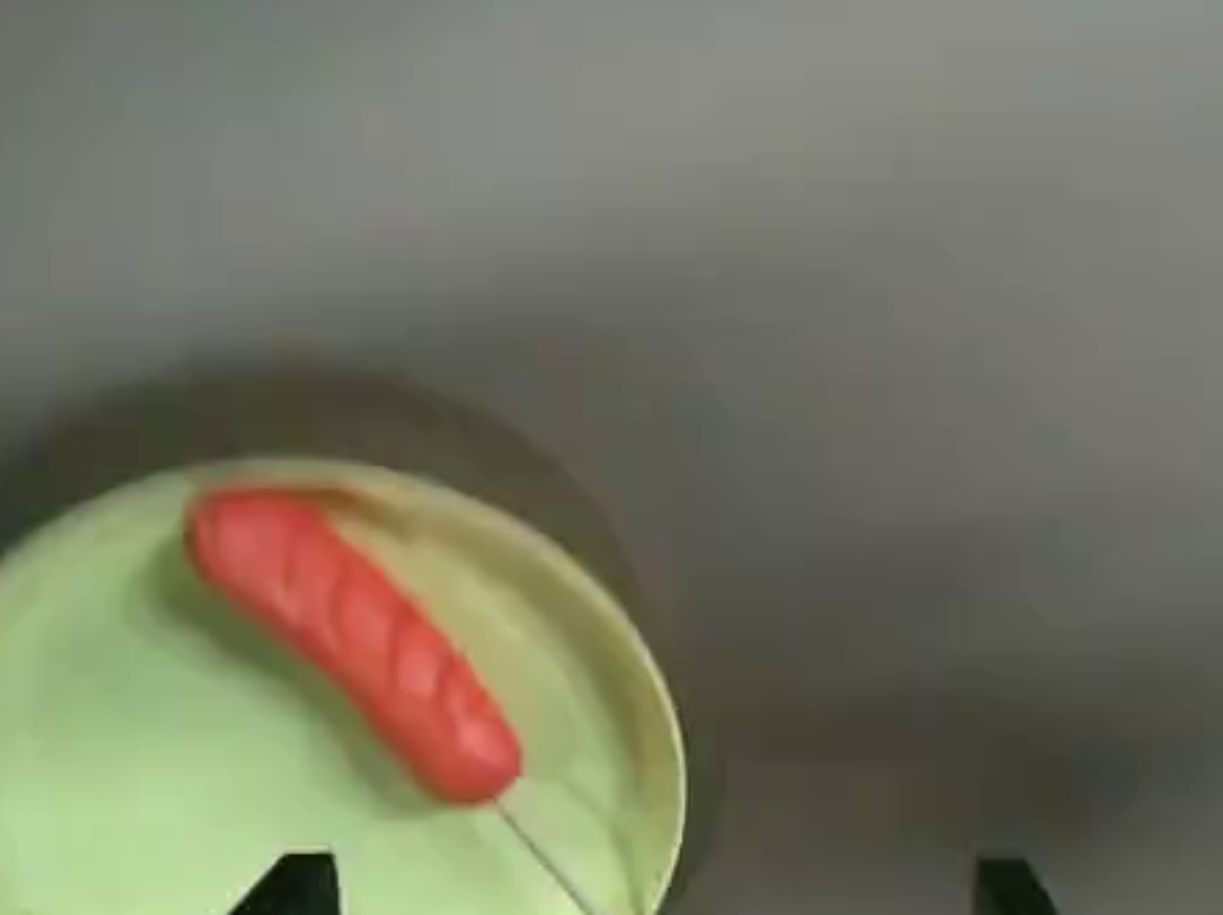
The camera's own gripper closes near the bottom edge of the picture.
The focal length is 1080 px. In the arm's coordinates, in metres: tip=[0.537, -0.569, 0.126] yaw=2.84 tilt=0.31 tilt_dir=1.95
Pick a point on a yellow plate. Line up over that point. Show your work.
Yellow plate: at (134, 788)
Spot straight below the gripper: (594, 542)
Offset right in the image: about -0.121 m
Offset up in the image: about -0.055 m
Image right, in the arm's axes = (cos(yaw), sin(yaw)) = (cos(2.84), sin(2.84)) = (-0.955, 0.297)
Image up, in the arm's axes = (-sin(yaw), cos(yaw)) = (-0.297, -0.955)
Move = offset right * image right + offset up * image up = -0.121 * (-0.955, 0.297) + (-0.055) * (-0.297, -0.955) = (0.132, 0.017) m
New position = tip + move = (0.537, -0.569) + (0.132, 0.017) = (0.669, -0.552) m
Distance to move = sqrt(0.132^2 + 0.017^2) = 0.133 m
Already lined up (within 0.02 m)? 0.133 >= 0.02, so no
